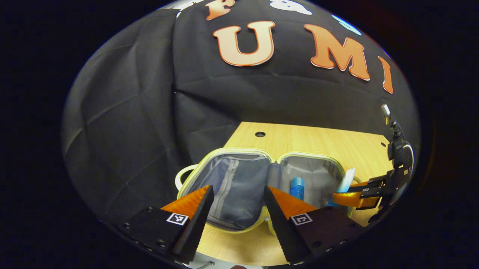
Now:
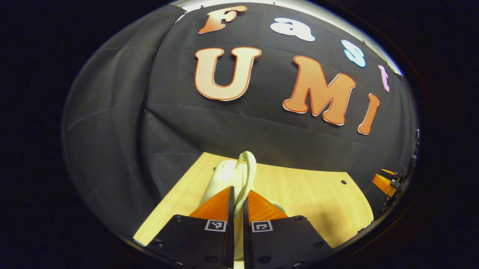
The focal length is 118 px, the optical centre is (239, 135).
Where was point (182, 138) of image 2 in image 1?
[218, 111]
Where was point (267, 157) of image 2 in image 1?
[306, 118]
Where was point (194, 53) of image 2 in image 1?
[212, 33]
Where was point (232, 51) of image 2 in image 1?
[248, 26]
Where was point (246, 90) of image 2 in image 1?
[273, 52]
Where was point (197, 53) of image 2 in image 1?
[214, 34]
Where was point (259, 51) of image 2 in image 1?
[272, 23]
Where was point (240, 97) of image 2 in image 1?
[270, 59]
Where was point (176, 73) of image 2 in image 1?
[199, 52]
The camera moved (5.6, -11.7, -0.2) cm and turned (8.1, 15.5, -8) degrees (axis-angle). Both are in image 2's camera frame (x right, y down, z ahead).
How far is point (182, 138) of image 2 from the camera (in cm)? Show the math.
In image 1: (218, 111)
Lens distortion: too large to triangulate
Depth by eye ~ 66.2 cm
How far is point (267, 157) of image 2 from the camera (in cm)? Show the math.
In image 1: (306, 118)
Lens distortion: too large to triangulate
Depth by eye ~ 64.8 cm
